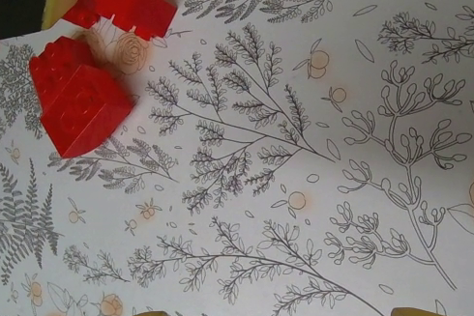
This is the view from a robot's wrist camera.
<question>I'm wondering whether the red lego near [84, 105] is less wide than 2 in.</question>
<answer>No</answer>
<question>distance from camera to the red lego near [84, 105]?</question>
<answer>The red lego near [84, 105] is at a depth of 21.6 cm.</answer>
